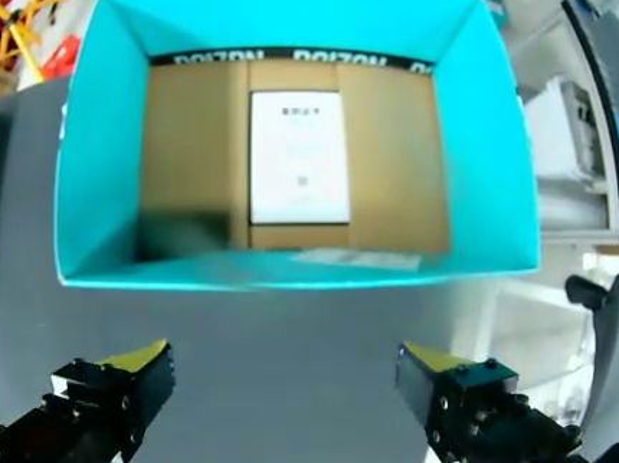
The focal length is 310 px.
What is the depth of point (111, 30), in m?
0.226
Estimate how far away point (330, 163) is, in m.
0.347
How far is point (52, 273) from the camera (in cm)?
34.7
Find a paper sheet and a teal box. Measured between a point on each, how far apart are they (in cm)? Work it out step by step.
Paper sheet: at (298, 156), depth ≈ 34.7 cm
Teal box: at (287, 25), depth ≈ 28.0 cm
Difference across the image ≈ 14.3 cm
Depth difference = 34.7 - 28.0 = 6.7 cm
Straight-line distance = sqrt(difference across the image^2 + depth difference^2) = sqrt(14.3^2 + 6.7^2) = 15.8 cm
